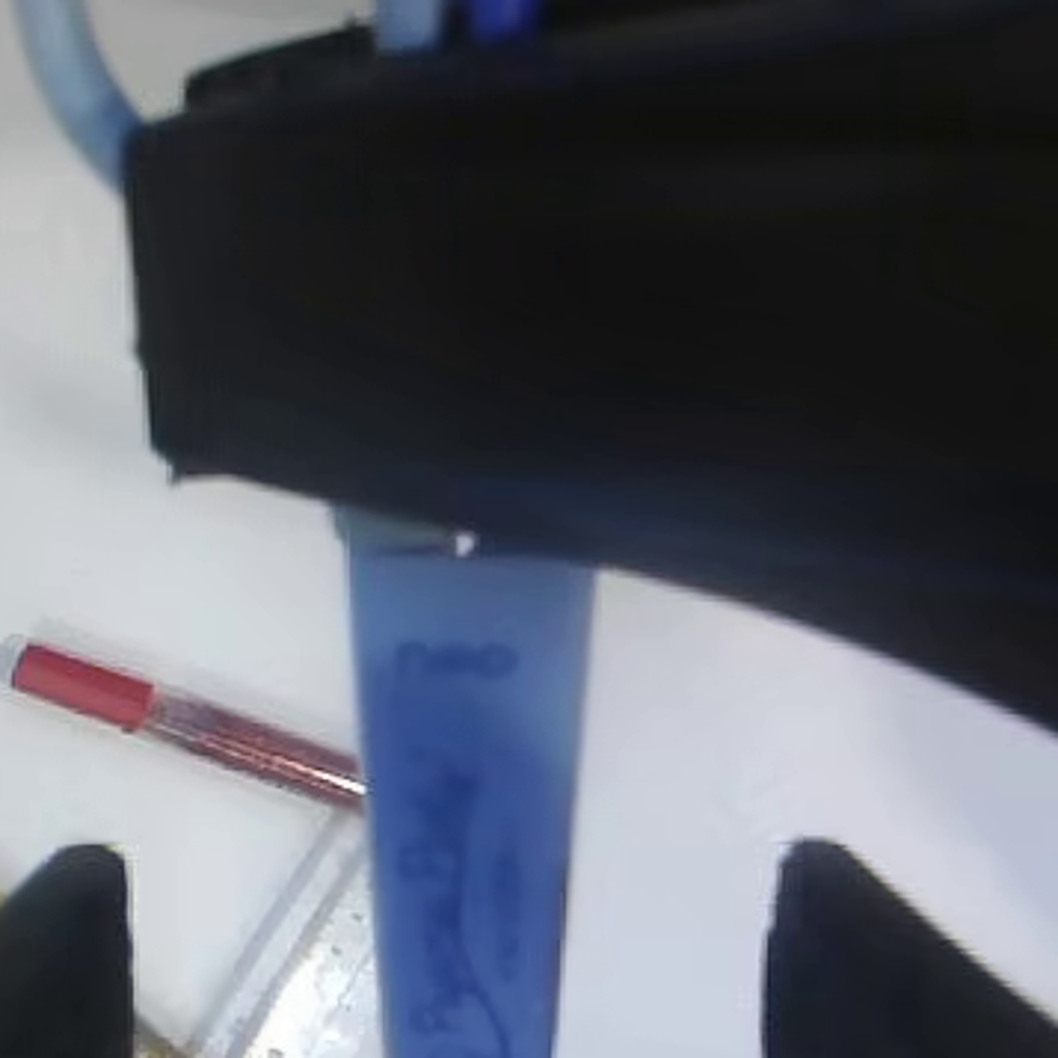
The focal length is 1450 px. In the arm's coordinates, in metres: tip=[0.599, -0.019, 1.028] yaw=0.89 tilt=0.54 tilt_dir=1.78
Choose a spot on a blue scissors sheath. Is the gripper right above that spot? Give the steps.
Blue scissors sheath: at (469, 908)
Where the gripper would land: (454, 942)
Gap right in the picture ≈ -0.003 m
Gap up in the picture ≈ 0.005 m
Picture right, in the arm's axes = (cos(yaw), sin(yaw)) = (cos(0.89), sin(0.89)) = (0.629, 0.777)
Picture up, in the arm's axes = (-sin(yaw), cos(yaw)) = (-0.777, 0.629)
Move = gap right × picture right + gap up × picture up = -0.003 × (0.629, 0.777) + 0.005 × (-0.777, 0.629) = (-0.006, 0.001) m
Goal = tip + move = (0.599, -0.019) + (-0.006, 0.001) = (0.593, -0.018) m
Distance to move = √((-0.006)² + 0.001²) = 0.006 m
Lined up (within 0.02 m)? 0.006 < 0.02, so yes
